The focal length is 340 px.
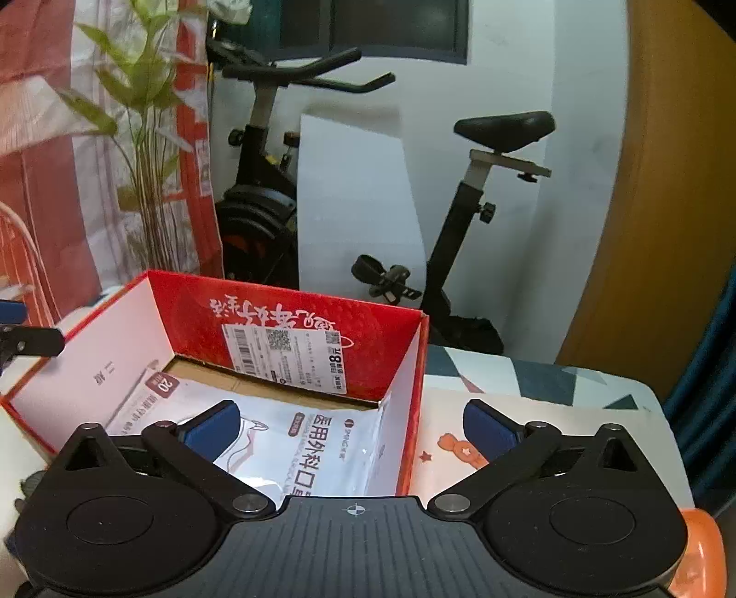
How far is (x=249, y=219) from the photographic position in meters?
0.929

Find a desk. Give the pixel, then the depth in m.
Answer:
[528,399], 0.376 m

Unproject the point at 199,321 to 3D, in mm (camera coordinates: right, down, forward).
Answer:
(-166, -1, 354)

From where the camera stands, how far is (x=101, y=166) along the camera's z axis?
47.1 cm

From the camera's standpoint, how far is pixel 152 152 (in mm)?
579

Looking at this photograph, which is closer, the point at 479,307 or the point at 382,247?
the point at 382,247

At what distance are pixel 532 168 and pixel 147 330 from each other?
32.62 inches

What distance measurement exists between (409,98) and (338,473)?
105.0 cm

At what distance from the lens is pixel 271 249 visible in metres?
0.959

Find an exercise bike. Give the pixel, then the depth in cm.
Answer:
[460,206], 78.0 cm

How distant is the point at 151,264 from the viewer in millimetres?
672

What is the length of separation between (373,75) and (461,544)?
1167 mm

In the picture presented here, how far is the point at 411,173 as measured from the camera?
1009 mm

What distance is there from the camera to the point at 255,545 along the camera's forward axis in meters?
0.046

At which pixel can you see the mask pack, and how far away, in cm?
[318,441], 28.8 cm

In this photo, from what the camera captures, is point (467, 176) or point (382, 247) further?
point (382, 247)

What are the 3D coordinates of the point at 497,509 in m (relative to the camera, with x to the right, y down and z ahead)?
(0.027, 0.034, 0.052)

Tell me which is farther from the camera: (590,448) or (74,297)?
(74,297)

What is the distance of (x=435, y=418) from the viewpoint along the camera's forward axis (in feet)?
1.170

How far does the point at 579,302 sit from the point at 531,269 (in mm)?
424

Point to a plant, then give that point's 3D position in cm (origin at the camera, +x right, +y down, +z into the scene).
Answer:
(138, 138), at (-43.3, -37.5, 52.7)
